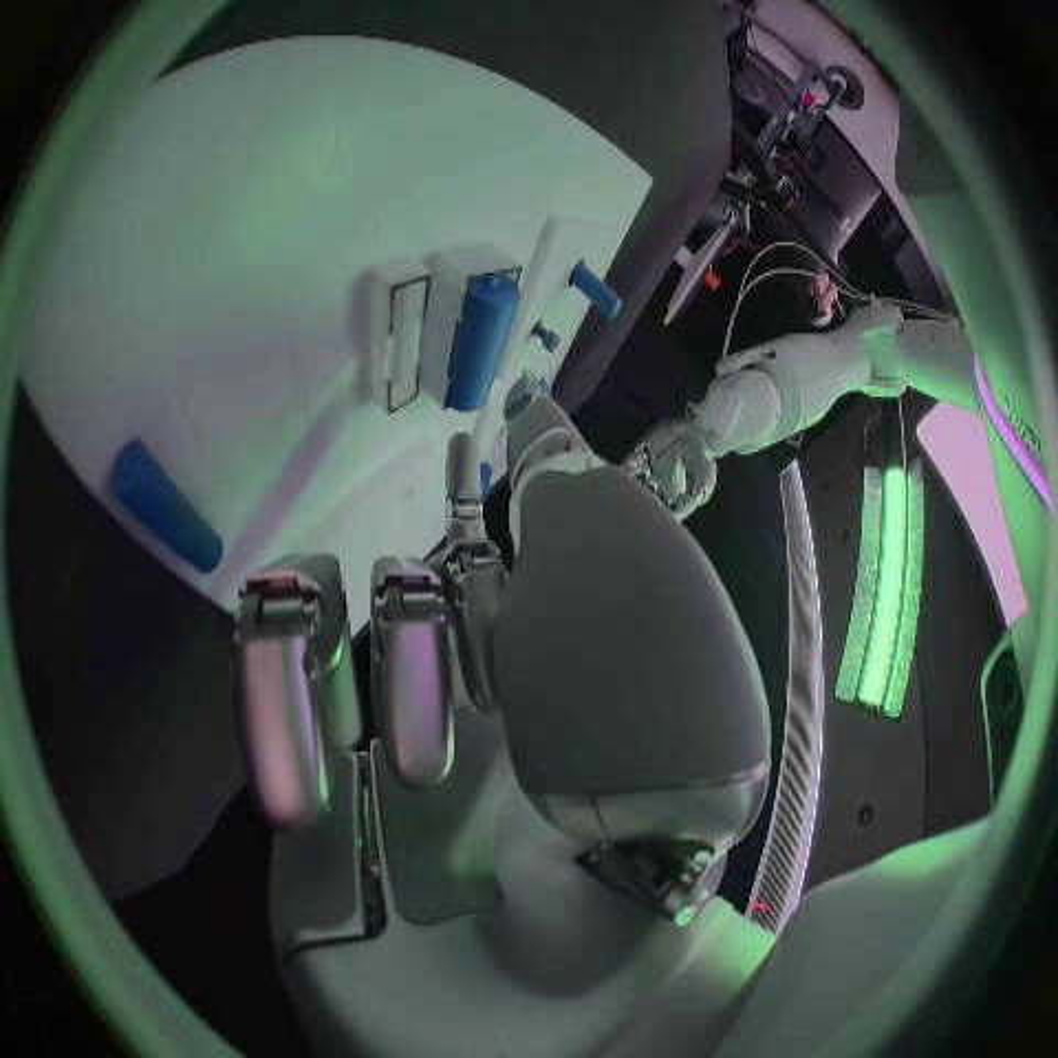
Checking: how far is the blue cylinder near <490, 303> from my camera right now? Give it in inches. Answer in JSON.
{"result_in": 4.5}
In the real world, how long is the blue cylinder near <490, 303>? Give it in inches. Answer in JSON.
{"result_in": 2.4}
